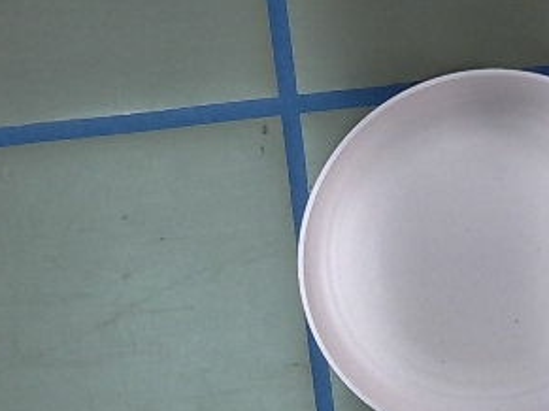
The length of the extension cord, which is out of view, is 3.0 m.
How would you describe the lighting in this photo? Dim but clear enough
i need the depth for the surface at x=10, y=410
Answer in cm. Round it. approximately 51 centimetres
How far into the scene is the surface at x=287, y=40, counting from the camera in cm? Round it. approximately 47 centimetres
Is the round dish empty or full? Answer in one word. Empty
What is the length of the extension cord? The extension cord is 3.0 m long.
Give me the depth of the plate seen at x=493, y=255. Answer in cm. Round it. approximately 47 centimetres
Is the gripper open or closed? The gripper can't be seen in this photo, so there's no telling whether it is open or closed.
